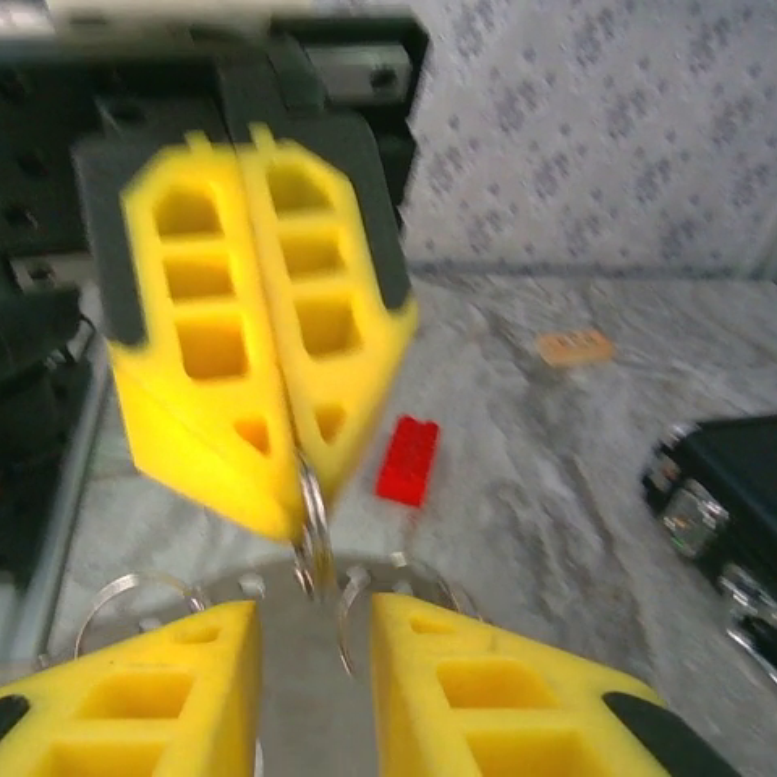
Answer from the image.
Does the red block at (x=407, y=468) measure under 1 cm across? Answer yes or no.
no
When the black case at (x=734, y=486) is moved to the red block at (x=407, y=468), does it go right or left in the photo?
left
